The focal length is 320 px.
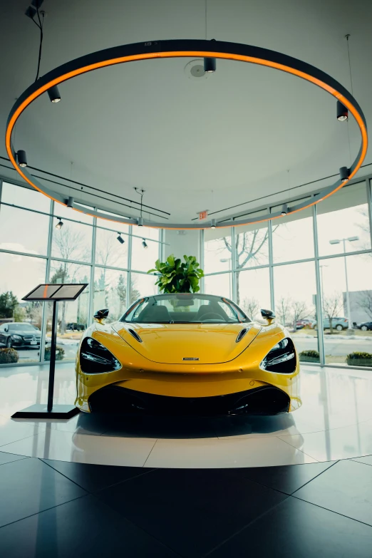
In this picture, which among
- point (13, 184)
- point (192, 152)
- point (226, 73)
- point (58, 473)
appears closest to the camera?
point (58, 473)

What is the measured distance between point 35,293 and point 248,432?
2170 mm

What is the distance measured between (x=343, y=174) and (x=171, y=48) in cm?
330

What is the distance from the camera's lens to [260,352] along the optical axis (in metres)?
2.08

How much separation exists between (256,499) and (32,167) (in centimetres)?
726

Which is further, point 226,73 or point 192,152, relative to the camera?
point 192,152

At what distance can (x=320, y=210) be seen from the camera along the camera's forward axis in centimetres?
812

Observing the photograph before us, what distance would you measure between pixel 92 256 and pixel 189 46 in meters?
7.09

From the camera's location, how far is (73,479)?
149cm

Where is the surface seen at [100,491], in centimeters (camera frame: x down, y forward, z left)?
(91, 138, 36)

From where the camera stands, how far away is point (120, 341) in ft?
7.20

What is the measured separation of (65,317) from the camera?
8.21 metres

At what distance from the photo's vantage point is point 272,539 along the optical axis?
3.49 ft

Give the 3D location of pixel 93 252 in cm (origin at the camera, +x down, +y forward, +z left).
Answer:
(-74, 902, 260)

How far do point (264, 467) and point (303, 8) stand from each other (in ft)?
13.7

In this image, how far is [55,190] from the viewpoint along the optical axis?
811 cm

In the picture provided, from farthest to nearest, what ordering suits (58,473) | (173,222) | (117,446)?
(173,222), (117,446), (58,473)

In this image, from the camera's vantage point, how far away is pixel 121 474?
1.54 meters

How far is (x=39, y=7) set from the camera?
10.7 feet

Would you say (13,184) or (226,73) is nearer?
(226,73)

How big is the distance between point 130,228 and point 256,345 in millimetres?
8471

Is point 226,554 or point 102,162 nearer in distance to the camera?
point 226,554

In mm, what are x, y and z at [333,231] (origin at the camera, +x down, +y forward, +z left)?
(-1145, 7836, -3581)
